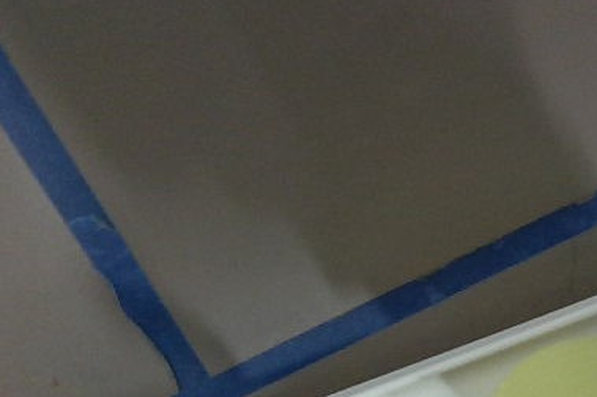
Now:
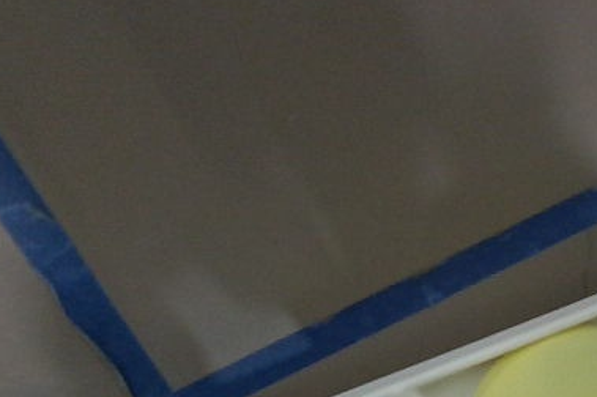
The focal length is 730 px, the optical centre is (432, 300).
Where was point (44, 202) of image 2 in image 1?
[108, 214]
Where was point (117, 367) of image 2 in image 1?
[164, 356]
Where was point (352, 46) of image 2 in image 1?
[365, 83]
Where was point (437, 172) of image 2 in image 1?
[438, 189]
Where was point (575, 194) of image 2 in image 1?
[561, 208]
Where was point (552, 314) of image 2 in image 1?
[542, 314]
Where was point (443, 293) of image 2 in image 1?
[445, 295]
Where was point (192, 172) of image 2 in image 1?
[230, 189]
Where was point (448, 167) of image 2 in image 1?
[448, 185]
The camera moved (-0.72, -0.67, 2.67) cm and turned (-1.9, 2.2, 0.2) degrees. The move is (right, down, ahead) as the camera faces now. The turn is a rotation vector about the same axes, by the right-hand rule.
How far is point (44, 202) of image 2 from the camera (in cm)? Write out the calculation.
Same point in image 1: (108, 214)
Lens distortion: small
Corrected for the turn = (108, 214) rotated by (1.9, -2.2, -0.2) degrees = (72, 189)
Parallax in x = 72 - 44 = 28 px
Pixels from centre = 72 - 432 = -360 px
Depth = (focal length · move right - pixels from centre · move ahead) / parallax = (730 · (-0.72) - (-360) · 2.67) / 28 = (-525.6 - (-961.2)) / 28 = 435.6 / 28 = 15.6 cm
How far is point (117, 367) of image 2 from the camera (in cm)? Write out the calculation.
Same point in image 1: (164, 356)
Lens distortion: small
Corrected for the turn = (164, 356) rotated by (1.9, -2.2, -0.2) degrees = (132, 333)
Parallax in y = 333 - 367 = -34 px
Pixels from centre = 333 - 300 = 33 px
Depth = (focal length · move down - pixels from centre · move ahead) / parallax = (730 · (-0.67) - 33 · 2.67) / (-34) = (-489.1 - 88.11) / (-34) = -577.21 / (-34) = 17.0 cm
